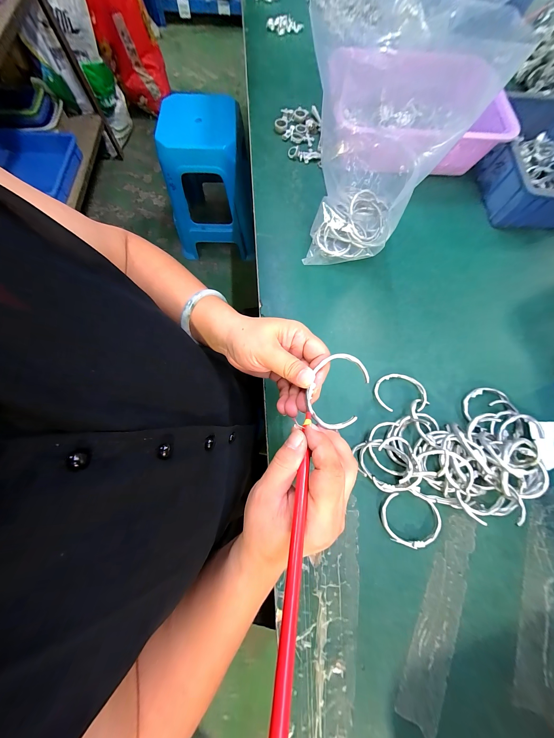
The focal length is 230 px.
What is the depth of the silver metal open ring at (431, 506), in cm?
27.8
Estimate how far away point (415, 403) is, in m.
0.312
